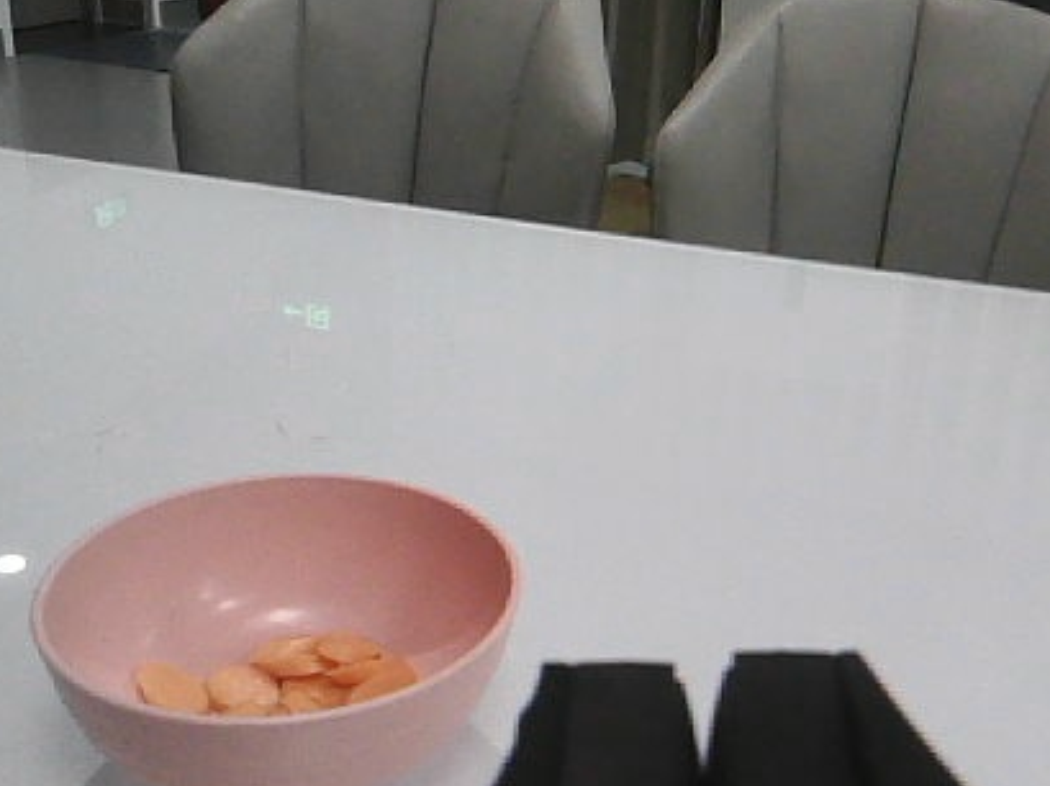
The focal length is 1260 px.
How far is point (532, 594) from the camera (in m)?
0.481
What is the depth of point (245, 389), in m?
0.628
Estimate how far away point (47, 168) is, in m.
0.946
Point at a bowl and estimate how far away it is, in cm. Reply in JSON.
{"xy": [214, 571], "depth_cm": 41.9}
